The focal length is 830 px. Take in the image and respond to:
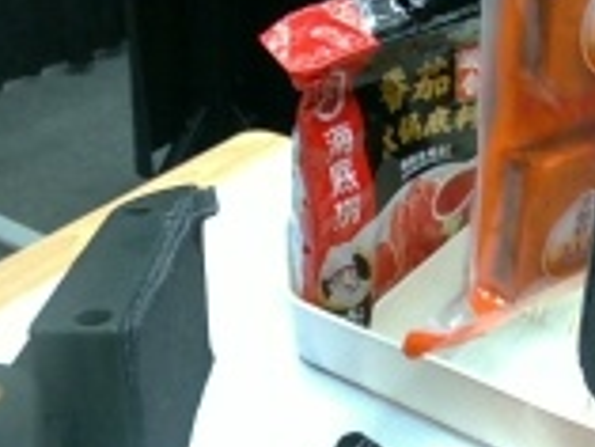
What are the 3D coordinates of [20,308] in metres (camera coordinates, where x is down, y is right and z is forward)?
(0.056, -0.179, 0.543)

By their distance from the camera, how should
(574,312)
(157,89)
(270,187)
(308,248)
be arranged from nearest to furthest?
(308,248)
(574,312)
(270,187)
(157,89)

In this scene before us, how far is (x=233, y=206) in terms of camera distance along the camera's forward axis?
2.175 feet

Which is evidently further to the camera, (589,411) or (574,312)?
(574,312)

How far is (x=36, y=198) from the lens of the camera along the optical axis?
2.080 m

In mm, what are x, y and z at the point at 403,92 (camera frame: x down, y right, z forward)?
(-70, 58, 450)

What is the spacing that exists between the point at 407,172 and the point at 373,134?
40 mm

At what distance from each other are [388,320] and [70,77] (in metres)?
2.555

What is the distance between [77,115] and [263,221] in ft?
6.663

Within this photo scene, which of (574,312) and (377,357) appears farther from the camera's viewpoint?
(574,312)

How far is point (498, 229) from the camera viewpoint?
28.0 cm

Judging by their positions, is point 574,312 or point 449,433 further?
point 574,312

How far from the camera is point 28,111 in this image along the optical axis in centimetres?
256.1

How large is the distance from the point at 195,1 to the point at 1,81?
1.249 metres

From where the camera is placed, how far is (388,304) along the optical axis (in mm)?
452

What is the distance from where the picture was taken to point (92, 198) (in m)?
2.083

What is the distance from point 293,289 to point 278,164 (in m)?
0.282

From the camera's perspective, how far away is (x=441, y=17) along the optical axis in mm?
427

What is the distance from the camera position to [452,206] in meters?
0.498

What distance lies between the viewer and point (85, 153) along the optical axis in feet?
7.601

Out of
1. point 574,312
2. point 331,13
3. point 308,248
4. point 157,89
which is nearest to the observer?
point 331,13

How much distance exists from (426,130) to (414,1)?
0.078 m

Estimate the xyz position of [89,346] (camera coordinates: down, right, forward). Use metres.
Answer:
(0.011, -0.019, 0.076)
